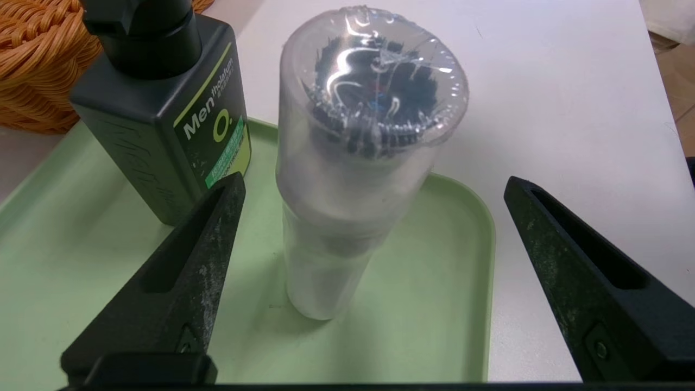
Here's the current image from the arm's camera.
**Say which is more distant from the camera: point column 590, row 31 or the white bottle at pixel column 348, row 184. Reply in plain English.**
Probably point column 590, row 31.

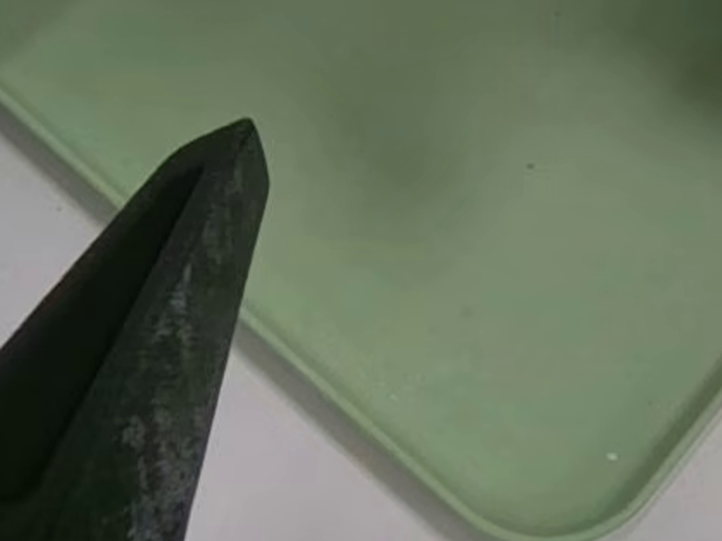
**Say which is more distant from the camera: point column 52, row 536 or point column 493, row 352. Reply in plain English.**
Probably point column 493, row 352.

